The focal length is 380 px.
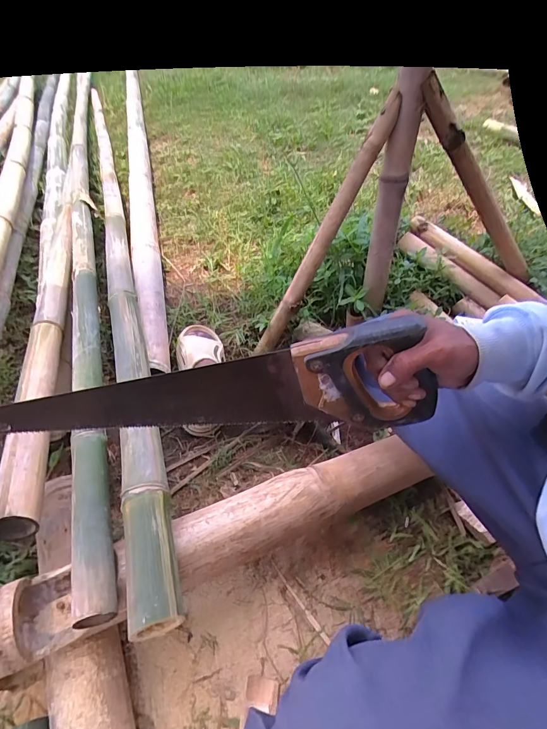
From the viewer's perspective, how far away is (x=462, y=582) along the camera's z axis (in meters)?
0.591

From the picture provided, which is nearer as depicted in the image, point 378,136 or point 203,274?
point 378,136

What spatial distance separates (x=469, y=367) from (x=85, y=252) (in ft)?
2.948

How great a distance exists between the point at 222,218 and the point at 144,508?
0.939m

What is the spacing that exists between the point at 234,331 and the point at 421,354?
0.644m

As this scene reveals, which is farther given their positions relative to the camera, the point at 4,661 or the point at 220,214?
the point at 220,214

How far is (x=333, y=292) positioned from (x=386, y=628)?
0.677 m

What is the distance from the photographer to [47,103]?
1772mm

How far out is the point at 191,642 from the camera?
1.757 ft

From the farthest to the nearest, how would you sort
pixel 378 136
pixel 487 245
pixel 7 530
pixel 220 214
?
1. pixel 220 214
2. pixel 487 245
3. pixel 378 136
4. pixel 7 530

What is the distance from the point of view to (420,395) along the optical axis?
1.199 ft

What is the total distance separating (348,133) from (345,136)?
0.021 metres

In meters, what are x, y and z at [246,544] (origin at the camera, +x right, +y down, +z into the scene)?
(-0.037, 0.245, 0.515)

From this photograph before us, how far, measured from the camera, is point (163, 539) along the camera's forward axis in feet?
1.451

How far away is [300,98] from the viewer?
1690 mm

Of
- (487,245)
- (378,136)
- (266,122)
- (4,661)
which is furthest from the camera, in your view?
(266,122)

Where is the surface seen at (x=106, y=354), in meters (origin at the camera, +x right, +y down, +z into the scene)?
(-0.402, -0.025, 0.909)

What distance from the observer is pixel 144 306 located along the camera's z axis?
84.2 centimetres

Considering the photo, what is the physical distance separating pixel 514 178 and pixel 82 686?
168.8 cm

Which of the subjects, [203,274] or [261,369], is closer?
[261,369]

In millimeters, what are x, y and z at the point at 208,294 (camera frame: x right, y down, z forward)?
(-169, -183, 988)

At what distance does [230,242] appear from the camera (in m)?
1.087

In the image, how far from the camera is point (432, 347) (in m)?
0.335
